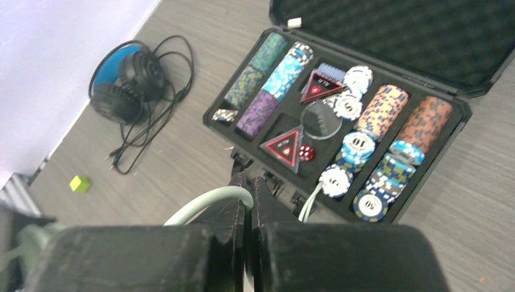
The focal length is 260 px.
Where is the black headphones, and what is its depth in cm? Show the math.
Position in the image: (127, 83)
Endpoints: (100, 114), (154, 54)
Size in the image = √((154 − 100)² + (114 − 54)²) = 81 px
Physical size ≈ 16.5 cm
Depth = focal length × physical size ÷ size in the image = 260 × 16.5 ÷ 81 = 53.0 cm
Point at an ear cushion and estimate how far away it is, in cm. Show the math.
Position in the image: (115, 103)
Endpoints: (110, 120), (125, 90)
Size in the image = √((125 − 110)² + (120 − 90)²) = 34 px
Physical size ≈ 7.0 cm
Depth = focal length × physical size ÷ size in the image = 260 × 7.0 ÷ 34 = 53.5 cm
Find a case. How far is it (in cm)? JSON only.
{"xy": [435, 45], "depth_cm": 32.8}
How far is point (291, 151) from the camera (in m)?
0.39
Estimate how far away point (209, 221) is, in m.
0.08
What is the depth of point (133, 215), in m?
0.52
